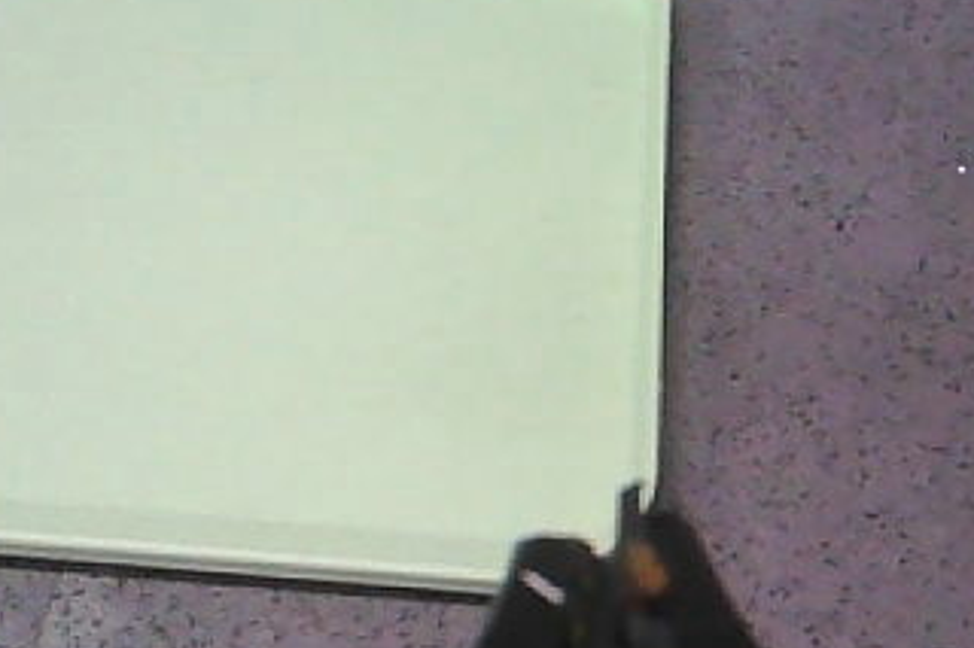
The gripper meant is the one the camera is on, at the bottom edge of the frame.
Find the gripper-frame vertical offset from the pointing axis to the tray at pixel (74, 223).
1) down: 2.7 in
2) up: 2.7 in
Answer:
1
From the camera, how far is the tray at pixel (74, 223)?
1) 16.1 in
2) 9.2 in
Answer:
1
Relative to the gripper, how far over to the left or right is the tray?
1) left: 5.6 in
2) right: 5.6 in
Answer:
1
